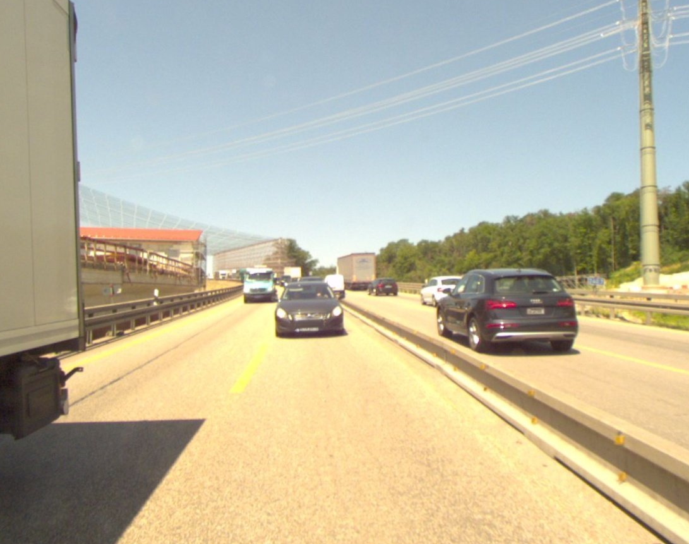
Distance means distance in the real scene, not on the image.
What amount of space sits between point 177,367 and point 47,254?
698 cm

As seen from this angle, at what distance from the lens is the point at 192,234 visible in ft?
256

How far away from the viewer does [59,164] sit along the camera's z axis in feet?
14.8

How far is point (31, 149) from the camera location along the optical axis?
13.5ft

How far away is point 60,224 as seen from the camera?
14.8 ft

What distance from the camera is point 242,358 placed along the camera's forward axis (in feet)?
39.5

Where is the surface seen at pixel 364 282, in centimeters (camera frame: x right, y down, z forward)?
(166, 119, 6008)

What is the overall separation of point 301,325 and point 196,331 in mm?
5368

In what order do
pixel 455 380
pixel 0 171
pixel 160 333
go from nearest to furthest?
1. pixel 0 171
2. pixel 455 380
3. pixel 160 333

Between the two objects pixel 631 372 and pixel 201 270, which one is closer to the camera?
pixel 631 372

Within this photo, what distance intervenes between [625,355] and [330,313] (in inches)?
271

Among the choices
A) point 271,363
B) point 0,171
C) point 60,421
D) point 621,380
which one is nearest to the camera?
point 0,171

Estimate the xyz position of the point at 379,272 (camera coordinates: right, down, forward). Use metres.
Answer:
(3.19, 0.19, 59.99)

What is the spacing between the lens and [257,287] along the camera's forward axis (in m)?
36.5

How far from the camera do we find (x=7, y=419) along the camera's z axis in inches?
146

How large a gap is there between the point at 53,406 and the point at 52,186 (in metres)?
1.79

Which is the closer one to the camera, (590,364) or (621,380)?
(621,380)

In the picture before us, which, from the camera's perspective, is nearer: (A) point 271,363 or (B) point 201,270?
(A) point 271,363

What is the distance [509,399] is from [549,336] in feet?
12.0

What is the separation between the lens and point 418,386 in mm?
8485

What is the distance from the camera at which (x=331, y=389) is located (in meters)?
8.39

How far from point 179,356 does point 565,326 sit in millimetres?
7964

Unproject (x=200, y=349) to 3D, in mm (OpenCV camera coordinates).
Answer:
(-3576, 1896, 13694)
